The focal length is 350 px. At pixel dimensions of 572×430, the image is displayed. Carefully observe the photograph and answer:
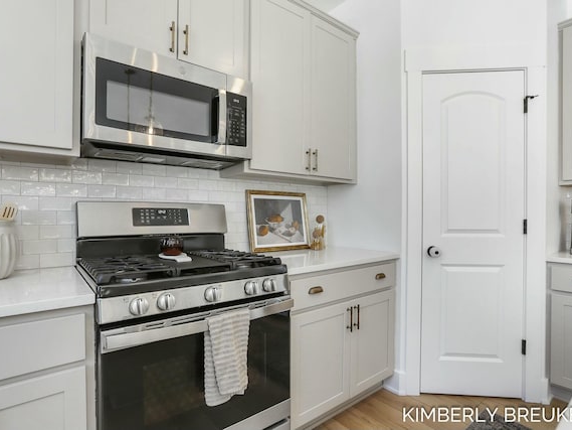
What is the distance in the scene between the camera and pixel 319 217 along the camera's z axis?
8.31ft

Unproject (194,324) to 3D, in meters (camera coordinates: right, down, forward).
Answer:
(-0.33, 0.39, 1.26)

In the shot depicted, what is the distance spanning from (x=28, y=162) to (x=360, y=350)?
77.1 inches

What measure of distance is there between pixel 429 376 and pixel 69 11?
107 inches

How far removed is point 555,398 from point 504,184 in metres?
1.40

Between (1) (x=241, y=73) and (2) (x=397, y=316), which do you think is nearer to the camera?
(1) (x=241, y=73)

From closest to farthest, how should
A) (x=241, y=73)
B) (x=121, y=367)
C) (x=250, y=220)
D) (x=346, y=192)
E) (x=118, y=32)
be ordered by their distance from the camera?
(x=121, y=367) → (x=118, y=32) → (x=241, y=73) → (x=250, y=220) → (x=346, y=192)

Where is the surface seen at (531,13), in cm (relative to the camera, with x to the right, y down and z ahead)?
(151, -124, 219)

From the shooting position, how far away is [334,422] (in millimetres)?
1994

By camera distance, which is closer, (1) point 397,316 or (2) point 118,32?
(2) point 118,32

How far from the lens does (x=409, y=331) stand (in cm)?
231

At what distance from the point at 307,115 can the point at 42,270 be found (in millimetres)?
1664

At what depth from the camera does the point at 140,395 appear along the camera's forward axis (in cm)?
117

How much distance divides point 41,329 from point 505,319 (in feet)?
8.08

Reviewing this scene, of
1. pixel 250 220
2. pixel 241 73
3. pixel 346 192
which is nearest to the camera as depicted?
pixel 241 73

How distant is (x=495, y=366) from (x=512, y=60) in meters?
1.92

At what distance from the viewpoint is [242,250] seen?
2265 millimetres

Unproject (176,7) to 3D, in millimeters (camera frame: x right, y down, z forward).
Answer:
(-514, -970, 1636)

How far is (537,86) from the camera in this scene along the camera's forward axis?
7.20 ft

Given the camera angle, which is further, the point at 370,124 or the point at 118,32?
the point at 370,124

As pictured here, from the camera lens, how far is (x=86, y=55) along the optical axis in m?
1.38

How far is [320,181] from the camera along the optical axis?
2.52m

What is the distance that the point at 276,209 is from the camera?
245 centimetres
